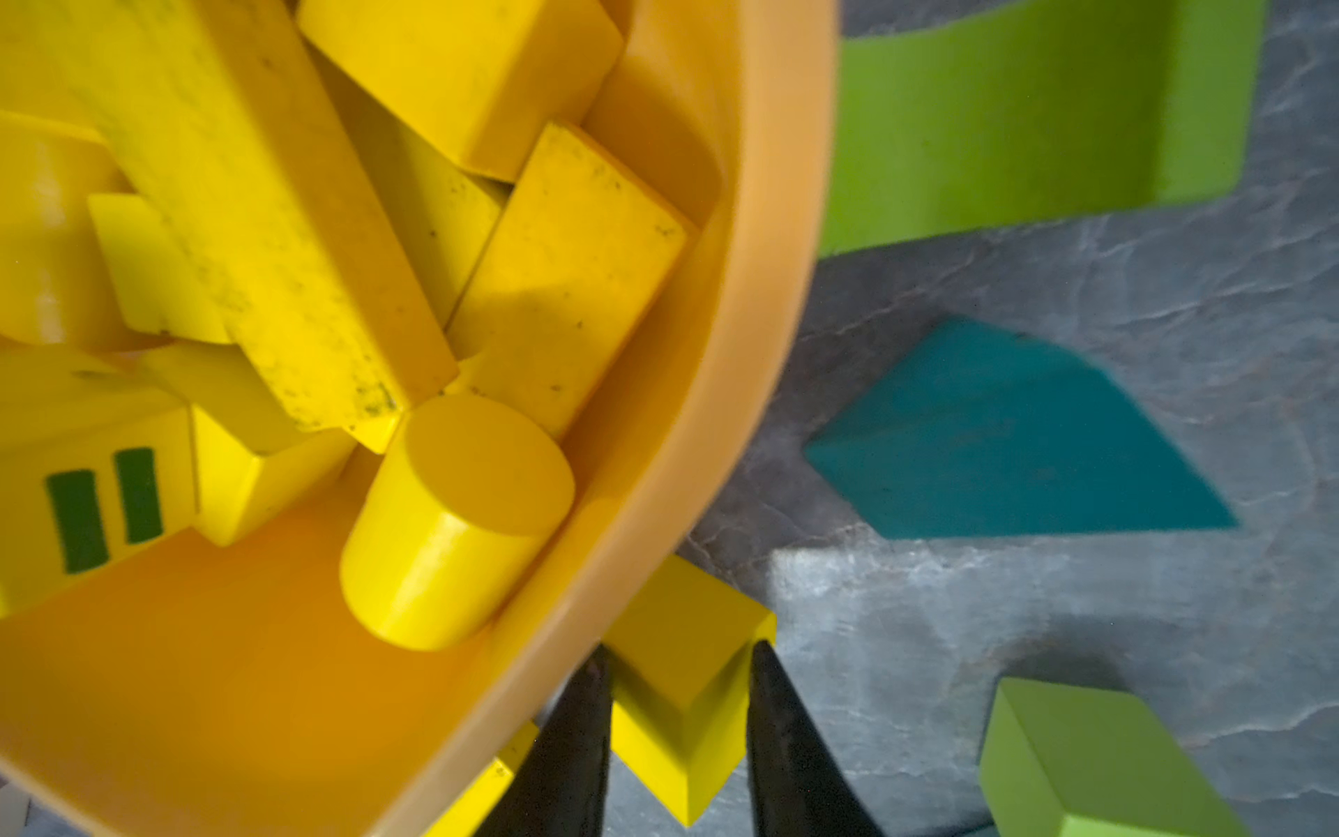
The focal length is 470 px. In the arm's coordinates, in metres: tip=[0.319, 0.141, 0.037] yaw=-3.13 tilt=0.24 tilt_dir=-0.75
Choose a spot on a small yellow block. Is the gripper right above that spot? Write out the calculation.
Small yellow block: at (675, 704)
Where the gripper would land: (675, 674)
Offset right in the image ≈ 0.002 m
Offset up in the image ≈ 0.005 m (measured in the arm's xy plane; from this camera angle, the point appears below the landing spot)
Image right, in the arm's axes = (cos(yaw), sin(yaw)) = (cos(-3.13), sin(-3.13)) = (-1.000, -0.012)
Image up, in the arm's axes = (-sin(yaw), cos(yaw)) = (0.012, -1.000)
Move = offset right × image right + offset up × image up = 0.002 × (-1.000, -0.012) + 0.005 × (0.012, -1.000) = (-0.002, -0.005) m
Target = tip + move = (0.319, 0.141) + (-0.002, -0.005) = (0.317, 0.136) m
Distance to move = √((-0.002)² + (-0.005)²) = 0.005 m
Lined up (within 0.02 m)? 0.005 < 0.02, so yes
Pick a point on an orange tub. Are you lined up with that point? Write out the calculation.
Orange tub: at (723, 405)
Where the gripper would land: (675, 674)
Offset right in the image ≈ 0.011 m
Offset up in the image ≈ 0.066 m
Image right, in the arm's axes = (cos(yaw), sin(yaw)) = (cos(-3.13), sin(-3.13)) = (-1.000, -0.012)
Image up, in the arm's axes = (-sin(yaw), cos(yaw)) = (0.012, -1.000)
Move = offset right × image right + offset up × image up = 0.011 × (-1.000, -0.012) + 0.066 × (0.012, -1.000) = (-0.010, -0.066) m
Target = tip + move = (0.319, 0.141) + (-0.010, -0.066) = (0.309, 0.075) m
Distance to move = √((-0.010)² + (-0.066)²) = 0.067 m
Lined up (within 0.02 m)? 0.067 ≥ 0.02, so no
